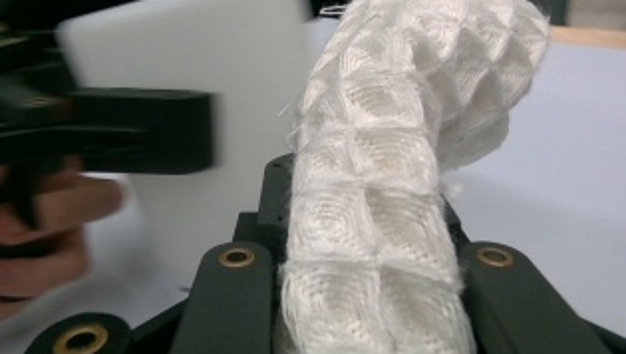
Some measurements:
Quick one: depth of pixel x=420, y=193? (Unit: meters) 0.076
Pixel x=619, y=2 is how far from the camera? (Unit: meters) 2.258
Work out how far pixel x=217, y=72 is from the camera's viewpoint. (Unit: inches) 6.1
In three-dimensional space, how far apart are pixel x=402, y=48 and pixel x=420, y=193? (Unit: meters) 0.034
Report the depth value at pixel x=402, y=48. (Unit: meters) 0.091
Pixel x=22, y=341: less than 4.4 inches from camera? No.
